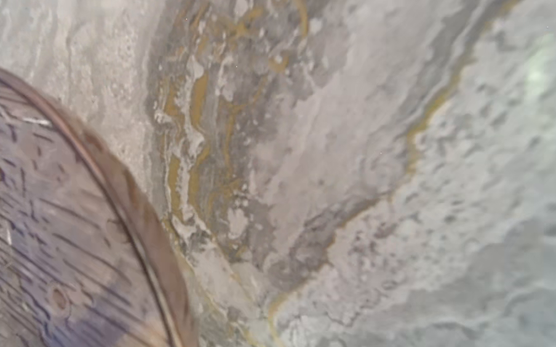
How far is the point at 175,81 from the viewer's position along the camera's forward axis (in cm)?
12.0

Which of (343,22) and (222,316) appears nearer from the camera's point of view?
(343,22)

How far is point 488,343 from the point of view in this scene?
0.110 metres

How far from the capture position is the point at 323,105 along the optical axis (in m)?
0.110

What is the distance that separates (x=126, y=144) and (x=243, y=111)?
41 millimetres

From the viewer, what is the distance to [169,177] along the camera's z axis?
12.5 cm

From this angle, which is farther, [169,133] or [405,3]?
[169,133]

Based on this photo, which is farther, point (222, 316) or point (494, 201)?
point (222, 316)

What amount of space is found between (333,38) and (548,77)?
44mm

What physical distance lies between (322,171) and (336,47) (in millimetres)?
29

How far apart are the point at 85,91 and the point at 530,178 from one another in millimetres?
123

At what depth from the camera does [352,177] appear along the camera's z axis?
111mm

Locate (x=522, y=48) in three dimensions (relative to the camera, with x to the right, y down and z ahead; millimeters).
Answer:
(49, -25, 99)

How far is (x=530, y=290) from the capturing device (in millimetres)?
106

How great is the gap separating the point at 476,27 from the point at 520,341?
66mm

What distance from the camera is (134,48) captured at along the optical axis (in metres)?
0.122

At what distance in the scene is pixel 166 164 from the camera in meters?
0.125

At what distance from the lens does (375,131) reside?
0.108 m

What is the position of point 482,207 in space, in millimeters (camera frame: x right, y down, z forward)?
(44, 7, 105)

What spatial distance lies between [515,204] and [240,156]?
6.4 centimetres

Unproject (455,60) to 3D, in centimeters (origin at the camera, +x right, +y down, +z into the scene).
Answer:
(3.8, -2.4, 10.2)
